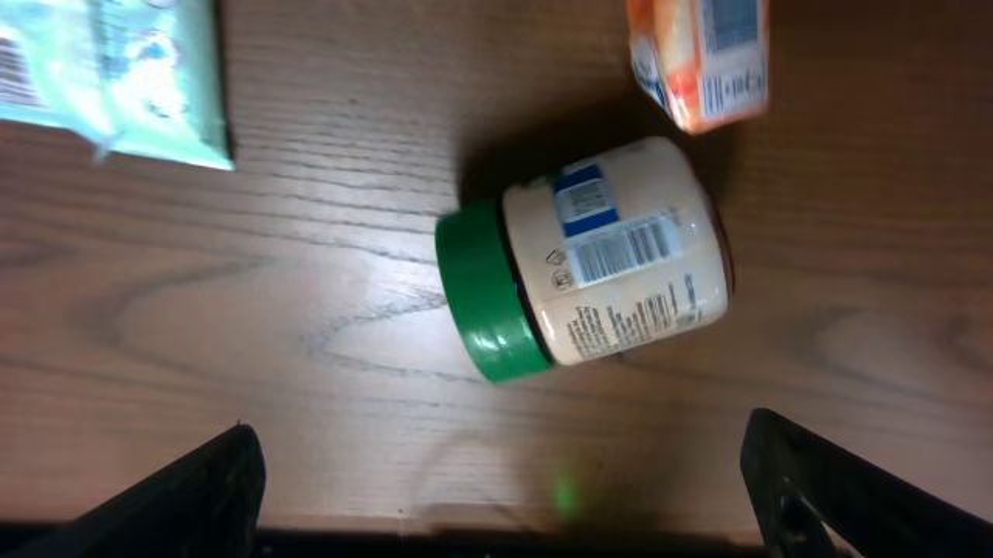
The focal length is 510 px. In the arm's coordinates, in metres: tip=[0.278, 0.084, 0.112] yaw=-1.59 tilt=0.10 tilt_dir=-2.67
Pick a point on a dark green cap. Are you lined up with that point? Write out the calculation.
Dark green cap: at (474, 264)
Where the gripper would land: (483, 292)
Error right in the picture ~ -0.002 m
Error up in the picture ~ 0.007 m
Picture right, in the arm's axes = (cos(yaw), sin(yaw)) = (cos(-1.59), sin(-1.59)) = (-0.019, -1.000)
Picture up, in the arm's axes = (-sin(yaw), cos(yaw)) = (1.000, -0.019)
Move = error right * picture right + error up * picture up = -0.002 * (-0.019, -1.000) + 0.007 * (1.000, -0.019) = (0.007, 0.002) m
Goal = tip + move = (0.278, 0.084) + (0.007, 0.002) = (0.285, 0.086) m
Distance to move = sqrt(0.007**2 + 0.002**2) = 0.007 m
Lined up (within 0.02 m)? 0.007 < 0.02, so yes
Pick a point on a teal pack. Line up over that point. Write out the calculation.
Teal pack: at (109, 61)
Where the gripper would land: (483, 292)
Error right in the picture ~ -0.114 m
Error up in the picture ~ 0.059 m
Picture right, in the arm's axes = (cos(yaw), sin(yaw)) = (cos(-1.59), sin(-1.59)) = (-0.019, -1.000)
Picture up, in the arm's axes = (-sin(yaw), cos(yaw)) = (1.000, -0.019)
Move = error right * picture right + error up * picture up = -0.114 * (-0.019, -1.000) + 0.059 * (1.000, -0.019) = (0.061, 0.113) m
Goal = tip + move = (0.278, 0.084) + (0.061, 0.113) = (0.339, 0.197) m
Distance to move = sqrt(0.061**2 + 0.113**2) = 0.128 m
Lined up before moving (within 0.02 m)? 0.128 >= 0.02, so no
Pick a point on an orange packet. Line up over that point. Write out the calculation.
Orange packet: at (698, 37)
Where the gripper would land: (483, 292)
Error right in the picture ~ 0.055 m
Error up in the picture ~ 0.068 m
Picture right, in the arm's axes = (cos(yaw), sin(yaw)) = (cos(-1.59), sin(-1.59)) = (-0.019, -1.000)
Picture up, in the arm's axes = (-sin(yaw), cos(yaw)) = (1.000, -0.019)
Move = error right * picture right + error up * picture up = 0.055 * (-0.019, -1.000) + 0.068 * (1.000, -0.019) = (0.067, -0.056) m
Goal = tip + move = (0.278, 0.084) + (0.067, -0.056) = (0.345, 0.028) m
Distance to move = sqrt(0.067**2 + (-0.056)**2) = 0.087 m
Lined up before moving (within 0.02 m)? 0.087 >= 0.02, so no
